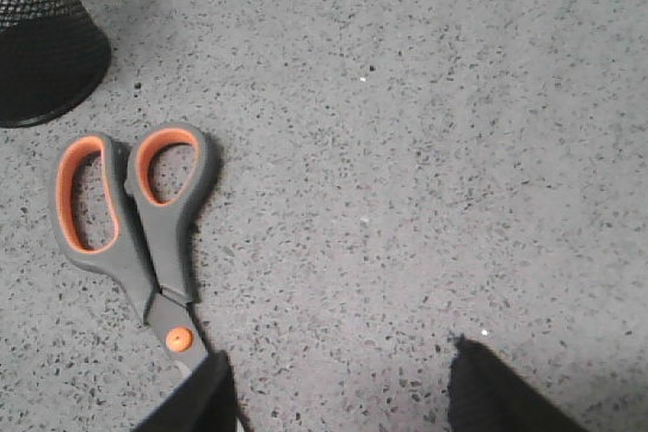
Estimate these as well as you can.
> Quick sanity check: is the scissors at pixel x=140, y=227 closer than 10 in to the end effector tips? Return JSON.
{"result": true}
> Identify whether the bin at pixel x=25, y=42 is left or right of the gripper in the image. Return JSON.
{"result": "left"}
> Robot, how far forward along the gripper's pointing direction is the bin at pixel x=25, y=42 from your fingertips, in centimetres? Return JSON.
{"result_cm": 20.5}
